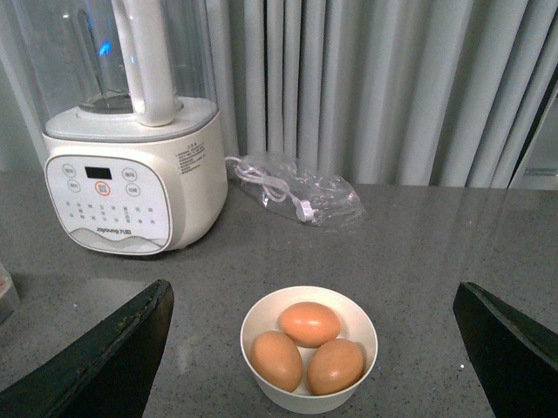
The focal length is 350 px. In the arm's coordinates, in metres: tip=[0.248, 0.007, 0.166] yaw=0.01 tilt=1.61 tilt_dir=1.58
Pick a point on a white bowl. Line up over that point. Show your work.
White bowl: at (262, 318)
Going straight down, the gripper lands: below the picture
Error right in the picture ≈ -0.028 m
Error up in the picture ≈ 0.169 m
Picture right, in the arm's axes = (cos(yaw), sin(yaw)) = (cos(0.01), sin(0.01)) = (1.000, 0.010)
Picture up, in the arm's axes = (-sin(yaw), cos(yaw)) = (-0.010, 1.000)
Move = error right * picture right + error up * picture up = -0.028 * (1.000, 0.010) + 0.169 * (-0.010, 1.000) = (-0.030, 0.169) m
New position = tip + move = (0.248, 0.007) + (-0.030, 0.169) = (0.218, 0.176) m
Length of the move = sqrt((-0.030)^2 + 0.169^2) = 0.172 m
Lined up before the move (within 0.02 m)? 0.172 >= 0.02, so no
